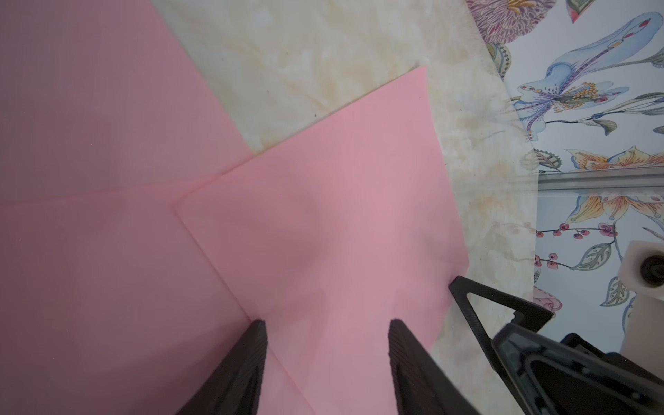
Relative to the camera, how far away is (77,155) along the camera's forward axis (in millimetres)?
63

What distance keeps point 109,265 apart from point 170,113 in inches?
1.84

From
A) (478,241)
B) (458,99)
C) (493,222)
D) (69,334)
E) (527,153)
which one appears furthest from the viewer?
(527,153)

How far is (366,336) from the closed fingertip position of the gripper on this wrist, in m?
0.055

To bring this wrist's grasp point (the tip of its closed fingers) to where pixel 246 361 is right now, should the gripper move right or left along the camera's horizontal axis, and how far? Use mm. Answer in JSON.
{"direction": "left", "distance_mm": 26}

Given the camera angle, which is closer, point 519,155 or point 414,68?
point 414,68

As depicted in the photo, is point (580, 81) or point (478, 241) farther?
point (580, 81)

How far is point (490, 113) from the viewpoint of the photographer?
29.2 centimetres

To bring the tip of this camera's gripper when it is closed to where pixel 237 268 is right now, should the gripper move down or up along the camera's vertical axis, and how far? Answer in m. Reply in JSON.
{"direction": "up", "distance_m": 0.026}

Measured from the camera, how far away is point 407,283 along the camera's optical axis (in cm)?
16.7

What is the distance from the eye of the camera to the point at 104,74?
0.217ft

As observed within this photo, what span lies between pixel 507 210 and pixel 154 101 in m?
0.415

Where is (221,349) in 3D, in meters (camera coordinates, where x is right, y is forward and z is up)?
(-0.040, 0.086, -0.051)

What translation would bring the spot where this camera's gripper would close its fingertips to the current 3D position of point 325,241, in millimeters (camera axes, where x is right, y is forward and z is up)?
(-2, 23, 32)

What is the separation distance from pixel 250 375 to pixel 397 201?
0.400 ft

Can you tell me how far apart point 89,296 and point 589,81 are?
0.498m

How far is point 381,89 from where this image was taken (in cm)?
14.8

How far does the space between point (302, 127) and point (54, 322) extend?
99mm

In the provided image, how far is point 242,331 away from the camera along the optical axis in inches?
3.58

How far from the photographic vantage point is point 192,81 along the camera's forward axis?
81 millimetres

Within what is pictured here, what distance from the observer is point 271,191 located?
9.9cm

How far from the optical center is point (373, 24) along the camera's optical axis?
14.4 centimetres

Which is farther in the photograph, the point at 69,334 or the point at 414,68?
the point at 414,68

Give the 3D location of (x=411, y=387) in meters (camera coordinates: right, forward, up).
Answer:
(0.026, 0.074, -0.056)

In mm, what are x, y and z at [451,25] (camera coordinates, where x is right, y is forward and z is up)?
(116, 219, 156)

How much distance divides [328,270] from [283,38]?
0.105 meters

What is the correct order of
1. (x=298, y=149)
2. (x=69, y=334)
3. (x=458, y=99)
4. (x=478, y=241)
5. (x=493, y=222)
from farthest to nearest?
(x=493, y=222) > (x=478, y=241) > (x=458, y=99) > (x=298, y=149) > (x=69, y=334)
